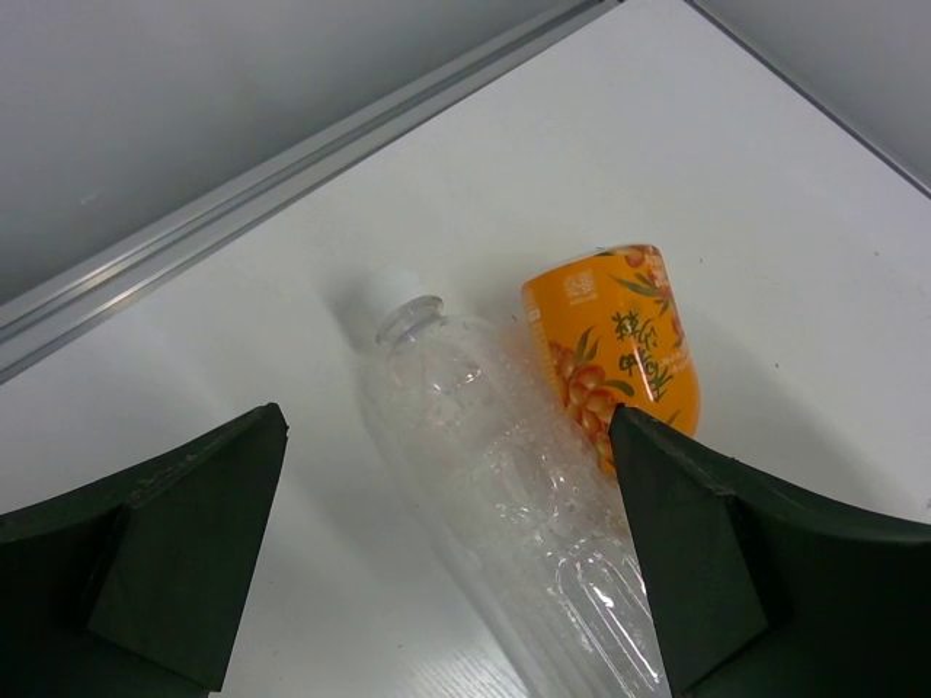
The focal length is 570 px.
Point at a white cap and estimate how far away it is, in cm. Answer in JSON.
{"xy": [393, 284], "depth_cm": 23.5}
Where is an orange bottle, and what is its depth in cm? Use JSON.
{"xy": [602, 319], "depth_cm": 22.4}
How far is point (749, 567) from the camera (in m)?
0.078
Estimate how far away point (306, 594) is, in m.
0.220
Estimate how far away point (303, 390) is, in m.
0.253
